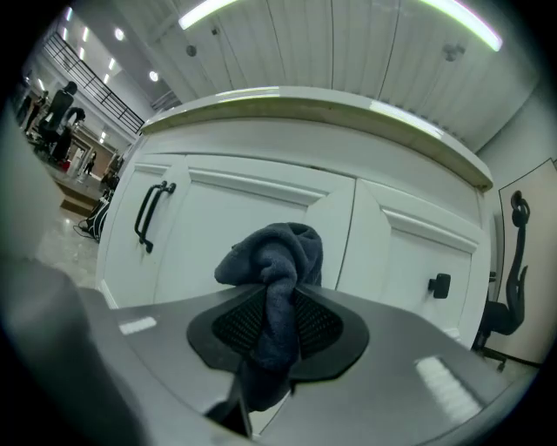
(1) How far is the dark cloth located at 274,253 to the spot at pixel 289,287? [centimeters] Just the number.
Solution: 2.8
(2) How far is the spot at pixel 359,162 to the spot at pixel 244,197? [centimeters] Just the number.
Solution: 15.1
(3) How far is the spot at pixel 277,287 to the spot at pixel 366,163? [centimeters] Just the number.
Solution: 17.4
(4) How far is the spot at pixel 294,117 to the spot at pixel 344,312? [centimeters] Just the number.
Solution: 24.0
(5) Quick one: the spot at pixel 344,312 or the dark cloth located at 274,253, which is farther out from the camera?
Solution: dark cloth located at 274,253
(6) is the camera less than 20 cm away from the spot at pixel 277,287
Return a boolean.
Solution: True
